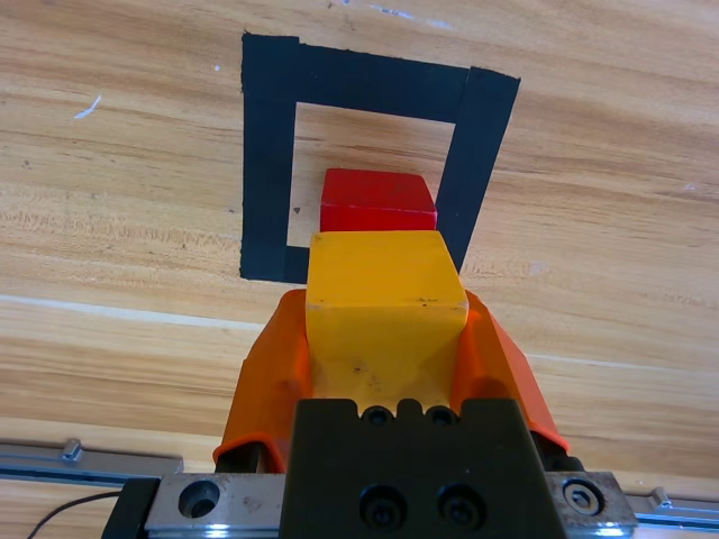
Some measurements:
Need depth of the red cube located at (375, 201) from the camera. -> That's 15 cm.
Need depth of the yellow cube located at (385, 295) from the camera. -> That's 12 cm.
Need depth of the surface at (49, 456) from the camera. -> That's 27 cm.
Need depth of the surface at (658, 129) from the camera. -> That's 17 cm.
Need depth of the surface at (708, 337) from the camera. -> That's 23 cm.
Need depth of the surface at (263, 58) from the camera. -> That's 16 cm.
